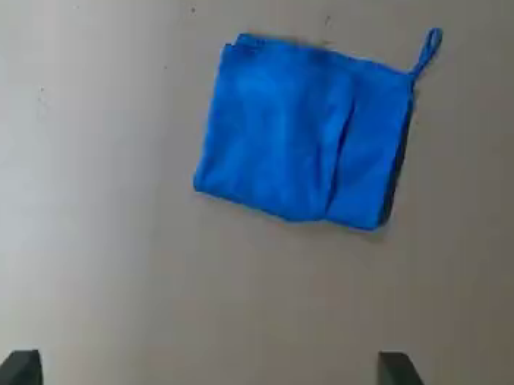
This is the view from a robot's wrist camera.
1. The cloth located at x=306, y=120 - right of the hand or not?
Yes.
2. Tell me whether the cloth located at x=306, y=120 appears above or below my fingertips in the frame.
Above.
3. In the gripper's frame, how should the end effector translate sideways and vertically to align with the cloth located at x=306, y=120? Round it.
6 centimetres right / 5 centimetres up.
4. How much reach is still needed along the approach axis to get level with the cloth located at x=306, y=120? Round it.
~34 centimetres.
